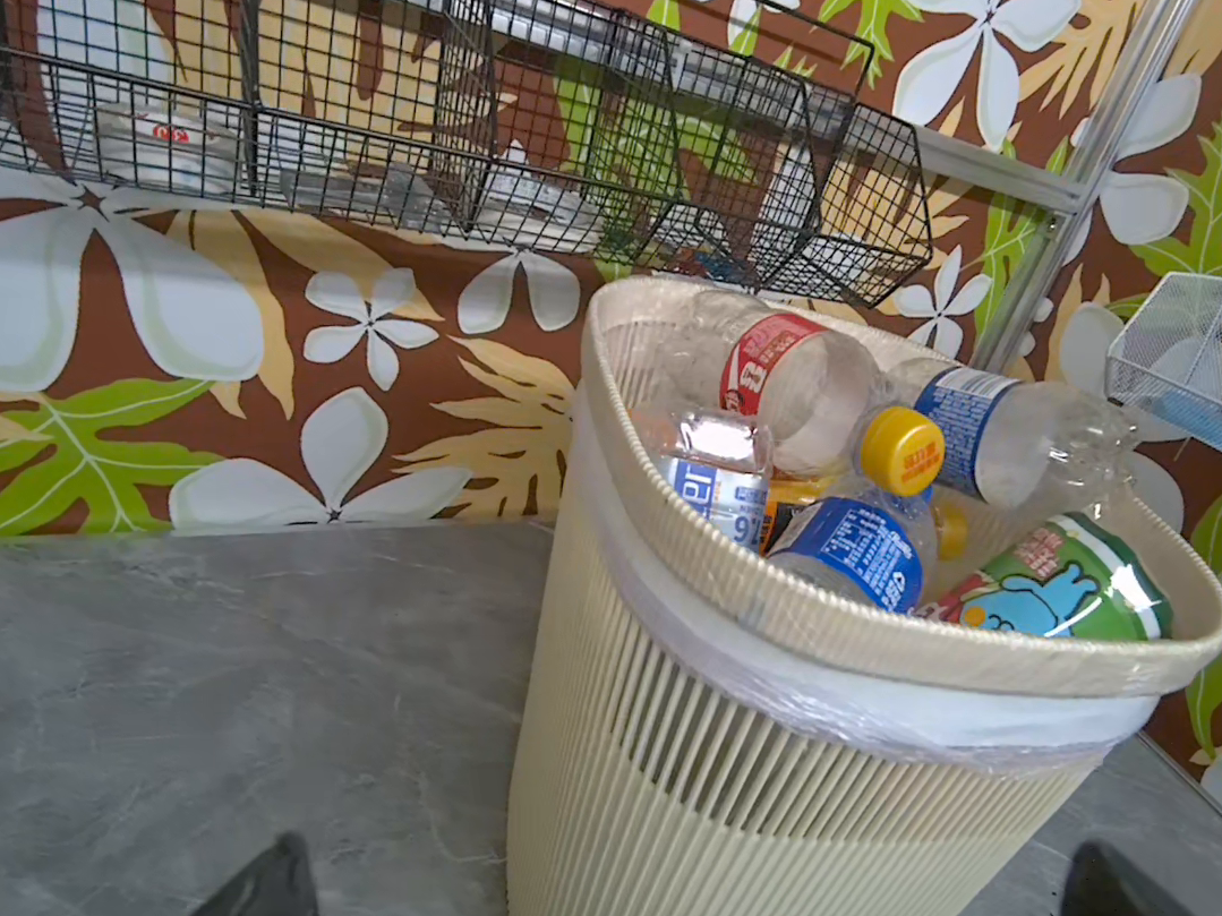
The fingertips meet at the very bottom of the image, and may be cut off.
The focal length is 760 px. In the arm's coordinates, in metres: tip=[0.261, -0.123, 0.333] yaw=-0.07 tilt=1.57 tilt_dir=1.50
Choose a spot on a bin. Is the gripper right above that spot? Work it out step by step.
Bin: pixel (788, 764)
Spot straight below the gripper: below the image
Gap right in the image ≈ 0.065 m
Gap up in the image ≈ 0.114 m
Image right, in the arm's axes = (cos(yaw), sin(yaw)) = (cos(-0.07), sin(-0.07)) = (0.998, -0.070)
Image up, in the arm's axes = (-sin(yaw), cos(yaw)) = (0.070, 0.998)
Move = gap right × image right + gap up × image up = 0.065 × (0.998, -0.070) + 0.114 × (0.070, 0.998) = (0.073, 0.109) m
Target = tip + move = (0.261, -0.123) + (0.073, 0.109) = (0.334, -0.014) m
Distance to move = √(0.073² + 0.109²) = 0.131 m
Lined up (within 0.02 m)? 0.131 ≥ 0.02, so no
